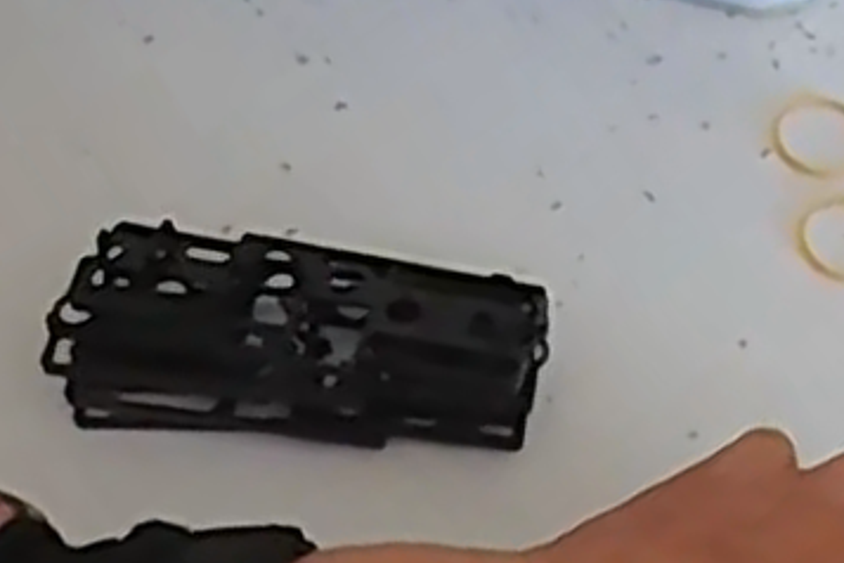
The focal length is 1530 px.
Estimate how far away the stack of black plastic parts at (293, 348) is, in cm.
41.1
